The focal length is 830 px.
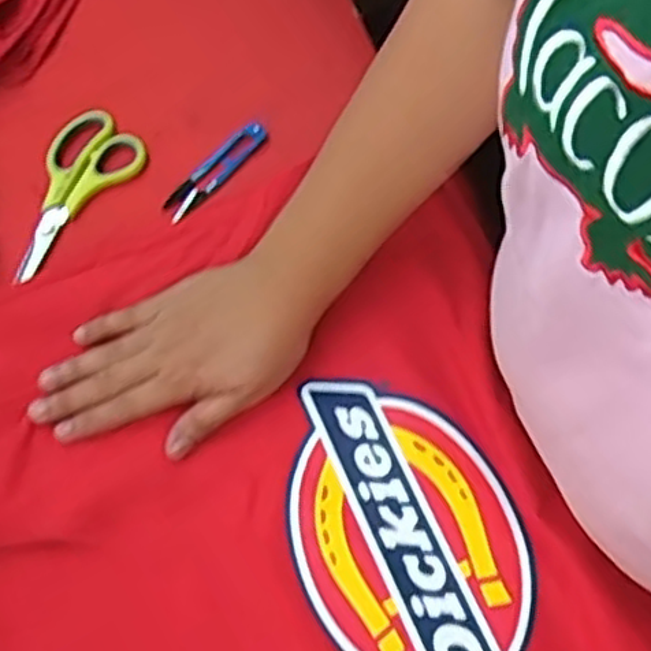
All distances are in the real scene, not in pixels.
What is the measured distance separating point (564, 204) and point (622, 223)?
28 mm

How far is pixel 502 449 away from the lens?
0.515 m

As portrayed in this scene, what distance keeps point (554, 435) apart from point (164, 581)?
247 millimetres

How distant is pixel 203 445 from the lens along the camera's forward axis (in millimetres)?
543

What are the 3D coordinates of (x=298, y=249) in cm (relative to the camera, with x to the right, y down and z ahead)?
(-1.6, -4.7, 51.1)

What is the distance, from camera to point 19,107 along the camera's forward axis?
27.22 inches

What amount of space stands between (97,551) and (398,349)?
227mm

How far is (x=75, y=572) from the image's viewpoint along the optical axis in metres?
0.510

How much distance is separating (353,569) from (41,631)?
0.620 ft

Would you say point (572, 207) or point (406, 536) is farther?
point (406, 536)

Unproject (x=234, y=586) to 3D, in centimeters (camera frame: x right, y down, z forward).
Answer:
(-5.4, 15.6, 50.2)

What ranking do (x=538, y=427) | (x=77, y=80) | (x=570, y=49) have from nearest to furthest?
(x=570, y=49) → (x=538, y=427) → (x=77, y=80)

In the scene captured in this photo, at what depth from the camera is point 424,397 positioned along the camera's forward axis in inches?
21.20

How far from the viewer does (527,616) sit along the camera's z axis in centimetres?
48.0

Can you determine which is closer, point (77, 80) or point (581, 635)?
point (581, 635)

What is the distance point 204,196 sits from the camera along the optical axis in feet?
2.115

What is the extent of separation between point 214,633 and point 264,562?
49 mm

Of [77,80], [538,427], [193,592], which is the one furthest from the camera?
[77,80]

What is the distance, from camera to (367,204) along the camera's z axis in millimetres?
495

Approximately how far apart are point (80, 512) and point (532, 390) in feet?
0.947

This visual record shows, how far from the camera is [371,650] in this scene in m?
0.487

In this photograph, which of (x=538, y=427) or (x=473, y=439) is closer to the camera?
(x=538, y=427)

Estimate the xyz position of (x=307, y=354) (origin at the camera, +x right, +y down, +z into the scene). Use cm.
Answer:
(-1.2, 1.9, 55.1)
